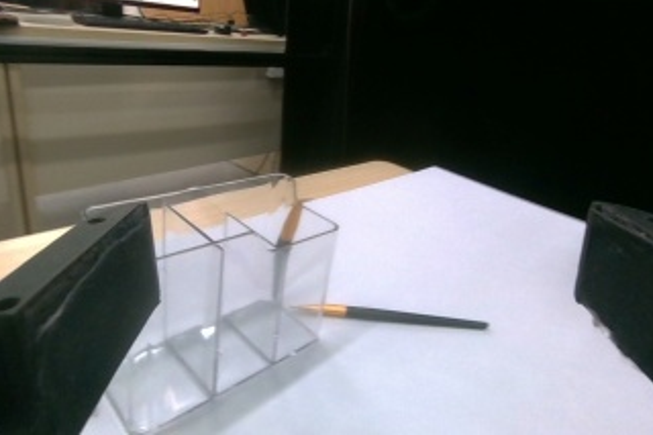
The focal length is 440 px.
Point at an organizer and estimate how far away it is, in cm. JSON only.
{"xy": [241, 242], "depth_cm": 21.3}
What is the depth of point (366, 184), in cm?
63.7
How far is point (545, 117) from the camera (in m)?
1.212
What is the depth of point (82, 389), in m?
0.066
